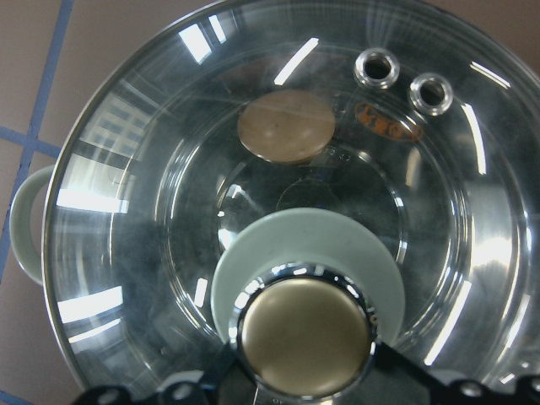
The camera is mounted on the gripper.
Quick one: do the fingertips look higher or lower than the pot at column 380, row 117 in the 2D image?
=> Lower.
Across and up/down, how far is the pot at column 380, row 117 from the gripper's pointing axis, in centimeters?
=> 5.2 cm to the right, 9.9 cm up.
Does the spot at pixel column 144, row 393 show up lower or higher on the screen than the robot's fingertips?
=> Lower.
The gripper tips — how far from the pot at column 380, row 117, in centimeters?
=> ~13.9 cm.
